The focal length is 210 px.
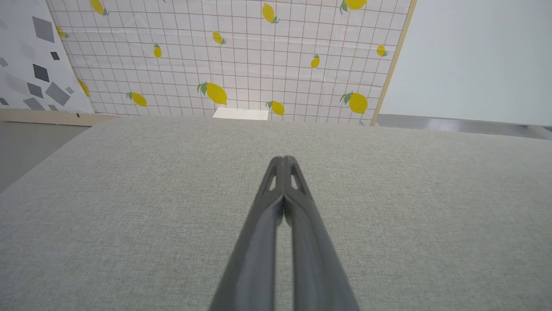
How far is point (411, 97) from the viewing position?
3.465 feet

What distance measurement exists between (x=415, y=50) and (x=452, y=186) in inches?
36.05

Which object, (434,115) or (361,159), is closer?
(361,159)

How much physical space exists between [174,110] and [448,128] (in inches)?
56.50

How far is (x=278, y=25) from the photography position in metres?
0.736

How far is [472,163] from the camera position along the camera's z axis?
31.3 cm

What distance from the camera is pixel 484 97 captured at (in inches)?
41.05

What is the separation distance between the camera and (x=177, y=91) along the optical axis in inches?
35.12

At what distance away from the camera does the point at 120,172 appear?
26.9 cm

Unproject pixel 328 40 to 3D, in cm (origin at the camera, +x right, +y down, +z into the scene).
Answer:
(19.6, -38.5, 75.9)

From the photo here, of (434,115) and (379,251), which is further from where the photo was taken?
(434,115)

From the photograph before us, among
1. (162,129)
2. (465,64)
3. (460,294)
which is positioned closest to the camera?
(460,294)

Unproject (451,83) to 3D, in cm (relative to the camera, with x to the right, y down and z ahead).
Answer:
(86.8, -31.6, 100.7)

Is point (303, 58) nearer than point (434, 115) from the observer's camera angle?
Yes

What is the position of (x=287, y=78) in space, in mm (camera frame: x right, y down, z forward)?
(54, -276, 845)

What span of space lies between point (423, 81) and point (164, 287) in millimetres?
1249

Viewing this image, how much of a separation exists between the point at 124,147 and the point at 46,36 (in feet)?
2.930

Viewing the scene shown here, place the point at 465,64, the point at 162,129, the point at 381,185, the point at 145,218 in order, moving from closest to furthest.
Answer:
the point at 145,218
the point at 381,185
the point at 162,129
the point at 465,64

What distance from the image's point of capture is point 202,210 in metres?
0.224

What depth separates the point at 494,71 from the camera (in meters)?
0.964

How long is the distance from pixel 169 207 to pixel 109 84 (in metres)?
0.942

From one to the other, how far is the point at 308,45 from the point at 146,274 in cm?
80.1

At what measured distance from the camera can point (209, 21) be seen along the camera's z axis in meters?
0.735
